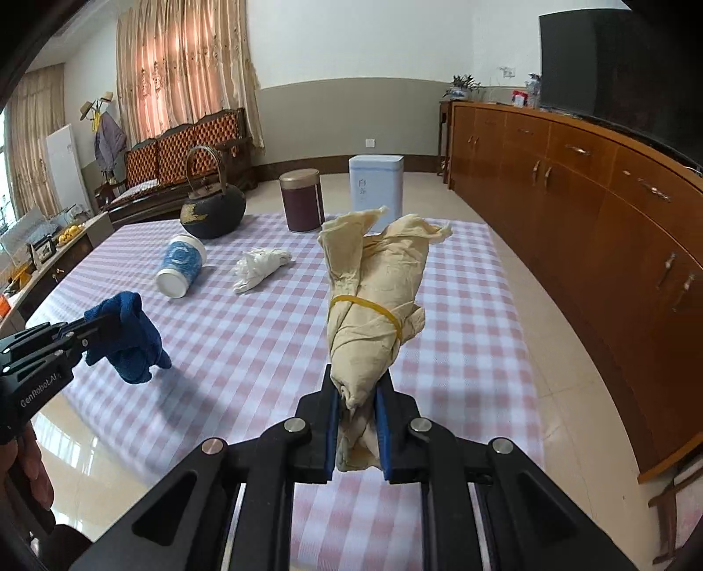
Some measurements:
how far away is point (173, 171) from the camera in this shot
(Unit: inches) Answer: 78.9 in.
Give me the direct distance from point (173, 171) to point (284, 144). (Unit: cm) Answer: 116.7 cm.
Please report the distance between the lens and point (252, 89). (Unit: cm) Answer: 178.5 cm.
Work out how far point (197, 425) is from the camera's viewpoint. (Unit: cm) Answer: 19.6 cm.
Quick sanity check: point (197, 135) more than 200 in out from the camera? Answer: No.
